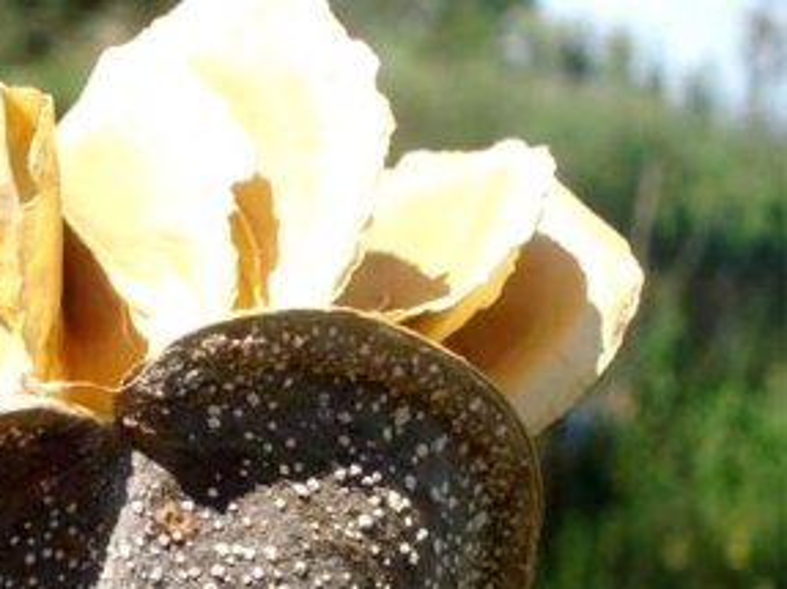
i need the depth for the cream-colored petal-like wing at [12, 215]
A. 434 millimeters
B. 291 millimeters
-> B. 291 millimeters
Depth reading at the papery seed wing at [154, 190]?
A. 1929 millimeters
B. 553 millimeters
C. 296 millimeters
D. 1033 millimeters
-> C. 296 millimeters
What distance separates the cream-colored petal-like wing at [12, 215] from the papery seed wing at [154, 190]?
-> 12 millimeters
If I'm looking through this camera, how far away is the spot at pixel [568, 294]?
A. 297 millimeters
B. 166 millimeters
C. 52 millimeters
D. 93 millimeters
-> A. 297 millimeters
